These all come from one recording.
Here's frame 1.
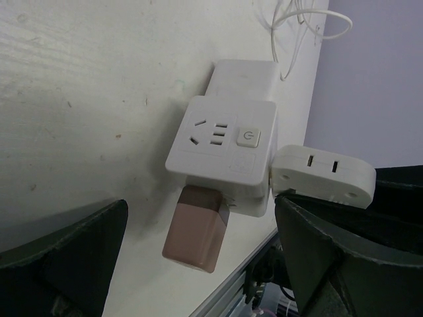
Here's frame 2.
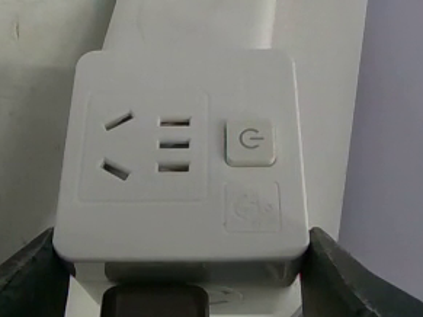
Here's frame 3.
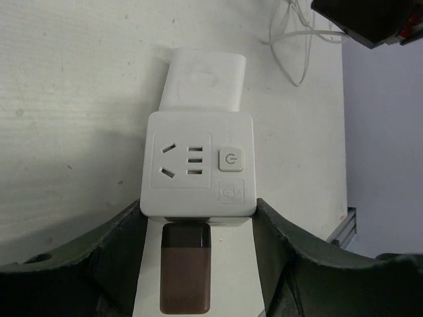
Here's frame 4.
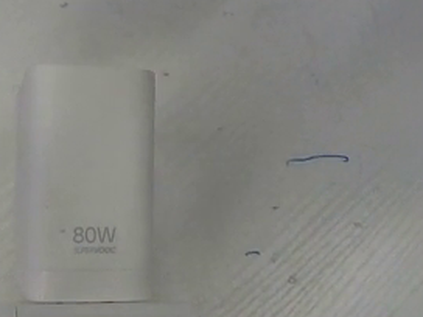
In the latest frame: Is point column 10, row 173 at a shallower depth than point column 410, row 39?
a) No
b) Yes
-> b
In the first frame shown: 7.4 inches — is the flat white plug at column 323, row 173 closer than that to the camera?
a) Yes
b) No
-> a
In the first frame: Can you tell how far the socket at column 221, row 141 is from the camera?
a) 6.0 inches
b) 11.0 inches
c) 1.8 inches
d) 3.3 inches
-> a
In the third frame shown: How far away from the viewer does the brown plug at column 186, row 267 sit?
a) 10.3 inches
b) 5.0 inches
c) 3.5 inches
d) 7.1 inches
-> b
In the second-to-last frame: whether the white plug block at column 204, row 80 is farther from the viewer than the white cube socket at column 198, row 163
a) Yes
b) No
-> a
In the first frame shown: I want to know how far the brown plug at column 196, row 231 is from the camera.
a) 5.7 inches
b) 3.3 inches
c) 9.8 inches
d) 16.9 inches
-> a
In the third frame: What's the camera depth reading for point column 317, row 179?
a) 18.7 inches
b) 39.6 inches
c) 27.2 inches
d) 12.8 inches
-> a
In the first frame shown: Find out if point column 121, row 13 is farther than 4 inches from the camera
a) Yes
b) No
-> a
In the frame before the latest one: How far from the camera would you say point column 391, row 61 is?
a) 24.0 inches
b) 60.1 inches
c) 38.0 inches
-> a
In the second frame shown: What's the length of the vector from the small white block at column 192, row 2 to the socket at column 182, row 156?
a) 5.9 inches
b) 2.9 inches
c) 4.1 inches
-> b
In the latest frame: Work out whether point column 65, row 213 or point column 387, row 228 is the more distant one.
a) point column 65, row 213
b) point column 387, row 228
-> b
